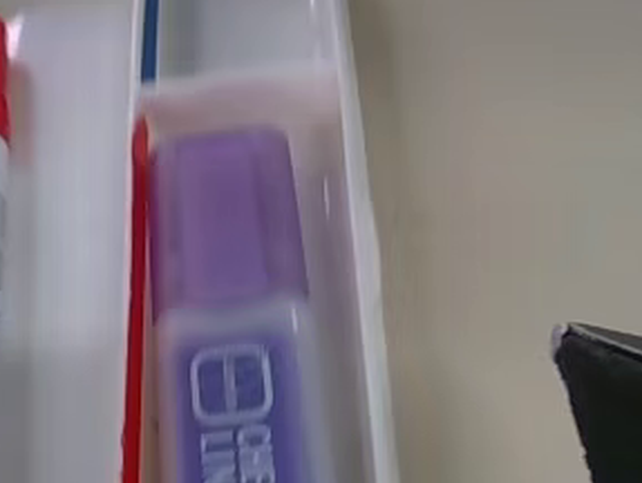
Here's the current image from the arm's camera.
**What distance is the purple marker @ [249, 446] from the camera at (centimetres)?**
Approx. 13.0 centimetres.

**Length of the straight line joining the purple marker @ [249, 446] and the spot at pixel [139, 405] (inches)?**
Approx. 0.8 inches.

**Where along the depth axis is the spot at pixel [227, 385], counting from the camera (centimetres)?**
Approx. 13.4 centimetres.

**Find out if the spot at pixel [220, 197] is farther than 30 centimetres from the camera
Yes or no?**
No.

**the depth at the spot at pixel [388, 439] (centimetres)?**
Approx. 13.9 centimetres.

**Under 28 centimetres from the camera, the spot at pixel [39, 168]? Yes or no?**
Yes.

